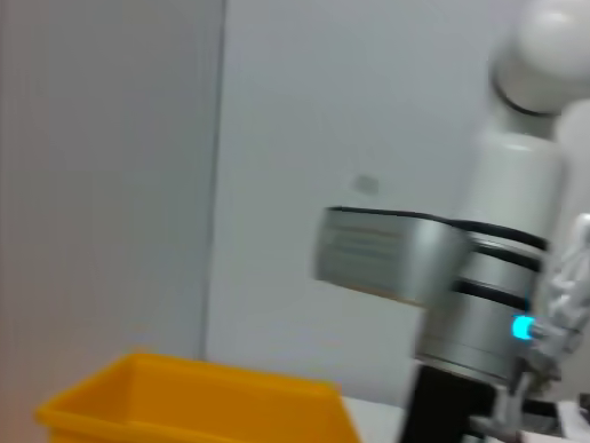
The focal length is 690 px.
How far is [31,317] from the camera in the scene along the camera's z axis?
0.559 metres

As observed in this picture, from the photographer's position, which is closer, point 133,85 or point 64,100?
point 64,100

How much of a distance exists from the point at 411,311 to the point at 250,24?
0.402 m

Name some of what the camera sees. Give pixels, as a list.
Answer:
- trash can [201,433]

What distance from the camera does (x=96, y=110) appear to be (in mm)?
617

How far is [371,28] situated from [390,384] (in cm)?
42.9

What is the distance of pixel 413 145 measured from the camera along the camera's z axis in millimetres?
828

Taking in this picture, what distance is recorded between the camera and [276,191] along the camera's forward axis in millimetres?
875

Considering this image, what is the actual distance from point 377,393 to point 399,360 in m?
0.051

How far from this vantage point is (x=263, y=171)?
2.877ft

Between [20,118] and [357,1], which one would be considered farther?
[357,1]

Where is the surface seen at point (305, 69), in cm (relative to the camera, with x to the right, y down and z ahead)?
(1.3, -18.5, 85.0)

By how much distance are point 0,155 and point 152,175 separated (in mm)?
235

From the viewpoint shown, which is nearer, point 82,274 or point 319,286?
point 82,274

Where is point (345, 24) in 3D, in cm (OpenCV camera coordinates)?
(6.0, -23.2, 83.2)

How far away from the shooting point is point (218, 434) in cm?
57.6

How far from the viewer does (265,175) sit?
0.877 metres

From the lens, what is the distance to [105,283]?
66.3 centimetres
